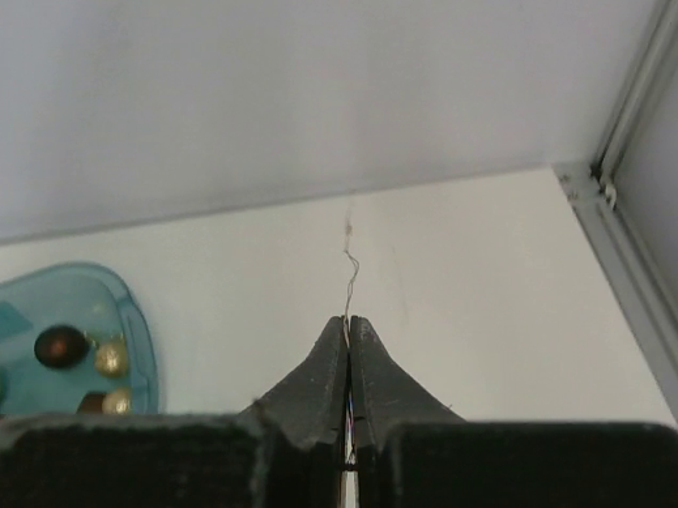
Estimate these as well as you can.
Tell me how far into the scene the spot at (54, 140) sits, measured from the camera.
about 0.572 metres
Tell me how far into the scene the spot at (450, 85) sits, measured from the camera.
about 0.558 metres
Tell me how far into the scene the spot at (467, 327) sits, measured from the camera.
about 0.528 metres
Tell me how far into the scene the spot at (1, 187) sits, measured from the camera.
about 0.620 metres
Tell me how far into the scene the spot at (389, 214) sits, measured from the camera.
about 0.632 metres
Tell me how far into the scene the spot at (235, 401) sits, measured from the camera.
about 0.508 metres
